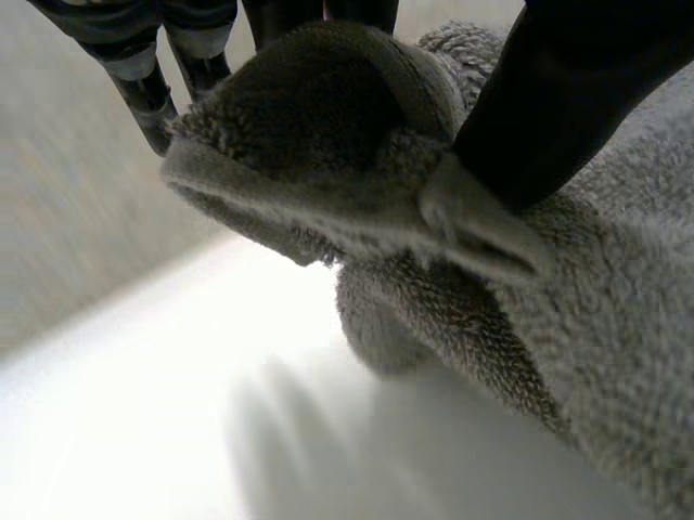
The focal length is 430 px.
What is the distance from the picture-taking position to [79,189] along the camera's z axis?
573mm

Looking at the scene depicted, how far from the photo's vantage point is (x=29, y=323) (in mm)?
581

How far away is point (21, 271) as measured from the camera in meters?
0.56

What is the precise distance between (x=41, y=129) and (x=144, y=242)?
18.8 cm

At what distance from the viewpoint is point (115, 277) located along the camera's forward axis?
617 mm

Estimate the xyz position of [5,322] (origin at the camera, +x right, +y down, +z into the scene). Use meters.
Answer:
(-0.461, 0.079, 0.568)

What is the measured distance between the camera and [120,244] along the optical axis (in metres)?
0.61

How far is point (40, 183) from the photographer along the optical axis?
552 mm

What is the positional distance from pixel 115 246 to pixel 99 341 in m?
0.16

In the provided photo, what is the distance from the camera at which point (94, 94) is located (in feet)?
1.83

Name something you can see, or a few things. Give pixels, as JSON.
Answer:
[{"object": "towel", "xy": [326, 142]}]

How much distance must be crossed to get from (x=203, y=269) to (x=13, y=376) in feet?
0.85

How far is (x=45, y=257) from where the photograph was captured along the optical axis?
572 mm

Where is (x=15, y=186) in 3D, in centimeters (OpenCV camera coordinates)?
(-42.7, -9.9, 54.1)

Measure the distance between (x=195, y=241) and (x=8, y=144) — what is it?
25.7 centimetres
